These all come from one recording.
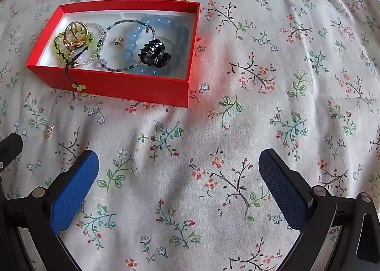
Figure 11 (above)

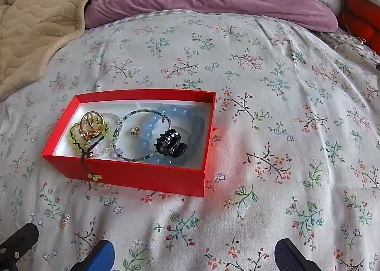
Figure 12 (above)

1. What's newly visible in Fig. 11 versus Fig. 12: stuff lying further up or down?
down
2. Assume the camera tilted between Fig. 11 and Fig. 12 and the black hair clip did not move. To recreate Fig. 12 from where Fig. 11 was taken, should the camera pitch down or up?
up
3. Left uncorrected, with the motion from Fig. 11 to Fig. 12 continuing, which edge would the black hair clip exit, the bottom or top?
bottom
